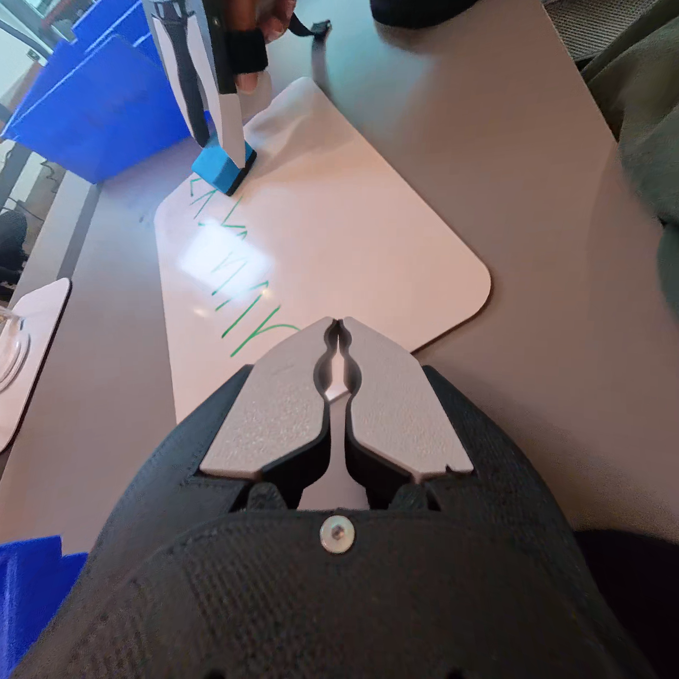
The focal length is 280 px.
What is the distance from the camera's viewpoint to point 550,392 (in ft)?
0.409

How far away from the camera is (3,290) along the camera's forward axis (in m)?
1.464

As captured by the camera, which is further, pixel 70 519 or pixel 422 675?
pixel 70 519

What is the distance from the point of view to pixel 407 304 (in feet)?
0.545

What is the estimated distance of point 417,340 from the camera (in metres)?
0.156

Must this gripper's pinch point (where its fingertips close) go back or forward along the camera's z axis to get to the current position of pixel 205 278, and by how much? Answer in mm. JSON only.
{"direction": "forward", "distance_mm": 114}

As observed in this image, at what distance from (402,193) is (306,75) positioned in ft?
0.707

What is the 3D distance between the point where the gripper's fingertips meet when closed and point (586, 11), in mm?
406

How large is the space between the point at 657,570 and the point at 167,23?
1.345 ft

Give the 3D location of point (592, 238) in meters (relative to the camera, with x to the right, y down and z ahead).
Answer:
(0.122, -0.048, 0.137)

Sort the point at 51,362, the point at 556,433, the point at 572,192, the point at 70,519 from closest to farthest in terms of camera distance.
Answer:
the point at 556,433 → the point at 572,192 → the point at 70,519 → the point at 51,362

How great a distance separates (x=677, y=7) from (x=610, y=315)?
0.185 metres

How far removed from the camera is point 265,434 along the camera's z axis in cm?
7.2

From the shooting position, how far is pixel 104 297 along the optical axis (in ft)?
1.090

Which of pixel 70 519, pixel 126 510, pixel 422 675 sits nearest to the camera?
pixel 422 675

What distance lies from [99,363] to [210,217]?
7.35 inches

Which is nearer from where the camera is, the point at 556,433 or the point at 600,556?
the point at 600,556

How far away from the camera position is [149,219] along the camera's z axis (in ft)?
1.139

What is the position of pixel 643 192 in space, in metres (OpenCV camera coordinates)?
(0.137, -0.066, 0.128)

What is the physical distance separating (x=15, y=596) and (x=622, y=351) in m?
0.333

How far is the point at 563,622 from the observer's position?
0.134 ft

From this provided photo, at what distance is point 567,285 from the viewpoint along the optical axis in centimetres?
13.5

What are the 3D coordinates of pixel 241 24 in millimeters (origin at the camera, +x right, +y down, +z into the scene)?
(-71, -227, 205)

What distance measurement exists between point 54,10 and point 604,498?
3.851 meters

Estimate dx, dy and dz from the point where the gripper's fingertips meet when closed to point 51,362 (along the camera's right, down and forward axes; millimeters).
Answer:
(-341, 36, 193)

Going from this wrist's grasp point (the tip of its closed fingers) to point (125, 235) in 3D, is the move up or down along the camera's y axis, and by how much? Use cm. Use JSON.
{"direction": "up", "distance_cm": 12.3}

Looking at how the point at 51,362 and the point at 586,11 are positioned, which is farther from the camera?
the point at 51,362
